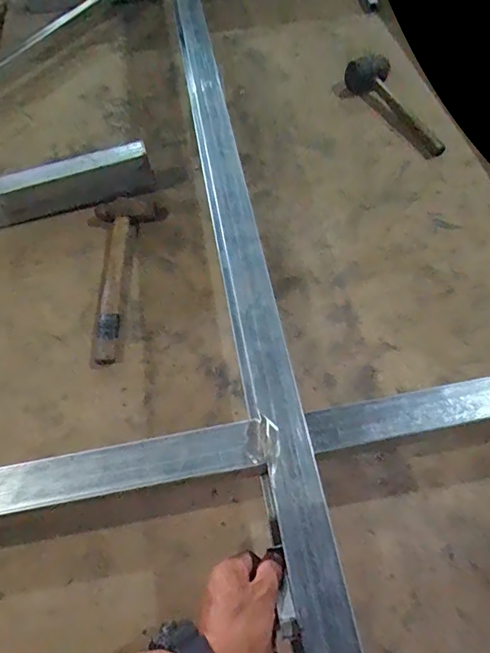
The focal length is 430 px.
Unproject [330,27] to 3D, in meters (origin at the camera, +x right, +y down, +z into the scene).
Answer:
(0.249, -0.870, 1.259)

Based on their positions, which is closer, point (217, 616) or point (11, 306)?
point (217, 616)

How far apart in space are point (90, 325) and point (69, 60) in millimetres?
934

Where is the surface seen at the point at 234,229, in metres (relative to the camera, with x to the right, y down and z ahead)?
(-0.016, -0.140, 0.625)

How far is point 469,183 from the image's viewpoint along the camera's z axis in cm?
89.0

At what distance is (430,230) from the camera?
0.829m

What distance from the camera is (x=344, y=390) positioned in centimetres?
67.6

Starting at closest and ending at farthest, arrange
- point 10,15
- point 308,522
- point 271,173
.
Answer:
point 308,522
point 271,173
point 10,15

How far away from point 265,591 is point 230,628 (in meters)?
0.044

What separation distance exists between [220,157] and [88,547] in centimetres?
61.6

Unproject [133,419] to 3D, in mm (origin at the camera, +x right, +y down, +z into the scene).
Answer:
(-173, 145, 676)

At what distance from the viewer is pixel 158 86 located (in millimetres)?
1112

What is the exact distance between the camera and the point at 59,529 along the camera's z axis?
0.595 meters

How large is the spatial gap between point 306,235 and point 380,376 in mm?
313

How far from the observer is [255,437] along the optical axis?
45.9 centimetres

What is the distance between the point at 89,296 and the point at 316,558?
58.2 cm

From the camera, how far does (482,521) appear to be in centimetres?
57.8

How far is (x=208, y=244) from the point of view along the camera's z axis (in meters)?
0.827

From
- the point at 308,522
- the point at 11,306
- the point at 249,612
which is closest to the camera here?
the point at 249,612

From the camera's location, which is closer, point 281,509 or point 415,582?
point 281,509

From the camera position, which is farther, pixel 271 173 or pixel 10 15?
pixel 10 15

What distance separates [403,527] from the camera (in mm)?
571

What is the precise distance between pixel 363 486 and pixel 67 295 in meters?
0.595
